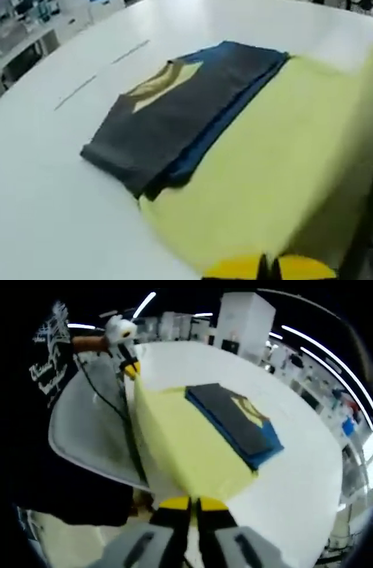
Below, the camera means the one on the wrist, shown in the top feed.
(1) depth from camera for the pale yellow garment at pixel (267,169)
No need to be exact.
Solution: about 24 cm
(2) For this image, determine the depth of point (110,179). No need to be exact.
Solution: about 30 cm
(3) closest to cam between point (221,163) and point (157,271)?
Solution: point (157,271)
(4) Camera-to-point (149,271) range? No need to be exact.
Solution: about 21 cm
(5) Does point (131,114) lie farther from the camera than point (152,136)? Answer yes or no.
Solution: yes
